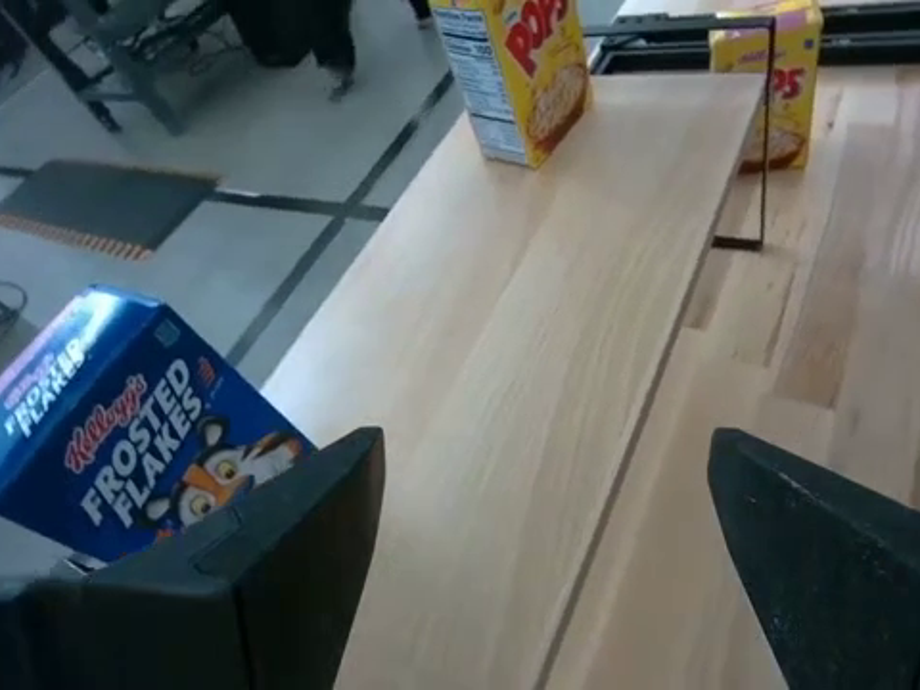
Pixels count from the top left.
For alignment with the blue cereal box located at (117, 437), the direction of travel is left.
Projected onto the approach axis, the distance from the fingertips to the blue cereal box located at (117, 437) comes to 7.1 cm.
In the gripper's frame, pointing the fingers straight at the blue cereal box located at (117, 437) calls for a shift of 12.7 cm to the left and 3.4 cm down.
